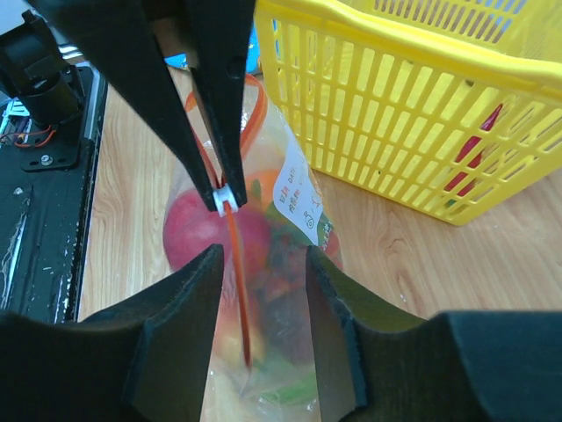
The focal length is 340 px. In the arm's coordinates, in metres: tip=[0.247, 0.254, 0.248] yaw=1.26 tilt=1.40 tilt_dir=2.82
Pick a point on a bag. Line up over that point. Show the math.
Bag: at (284, 219)
Where the gripper would land: (260, 297)
Offset right in the picture ≈ 0.014 m
Offset up in the picture ≈ 0.045 m
Picture right, in the arm's axes = (cos(yaw), sin(yaw)) = (cos(1.26), sin(1.26)) = (0.306, 0.952)
Picture up, in the arm's axes = (-sin(yaw), cos(yaw)) = (-0.952, 0.306)
Move = offset right · picture right + offset up · picture up = 0.014 · (0.306, 0.952) + 0.045 · (-0.952, 0.306) = (-0.039, 0.027) m
New position = tip + move = (0.247, 0.254) + (-0.039, 0.027) = (0.208, 0.281) m
Length of the move = √((-0.039)² + 0.027²) = 0.047 m
Lined up already (within 0.02 m)? 0.047 ≥ 0.02, so no
